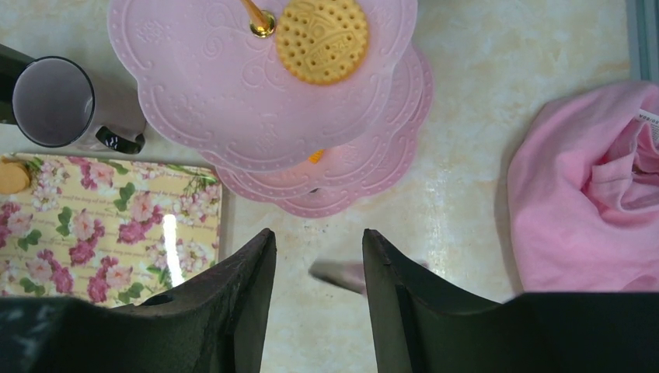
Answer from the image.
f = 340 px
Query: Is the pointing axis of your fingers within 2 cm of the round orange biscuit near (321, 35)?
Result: Nope.
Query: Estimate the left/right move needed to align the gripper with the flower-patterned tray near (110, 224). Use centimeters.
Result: left 26.3
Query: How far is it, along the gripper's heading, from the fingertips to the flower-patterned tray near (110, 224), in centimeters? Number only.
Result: 14.9
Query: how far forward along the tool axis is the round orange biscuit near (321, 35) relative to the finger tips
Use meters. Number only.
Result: 0.085
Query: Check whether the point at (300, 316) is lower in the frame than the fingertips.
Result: Yep.
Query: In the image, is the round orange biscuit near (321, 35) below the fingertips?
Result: Nope.
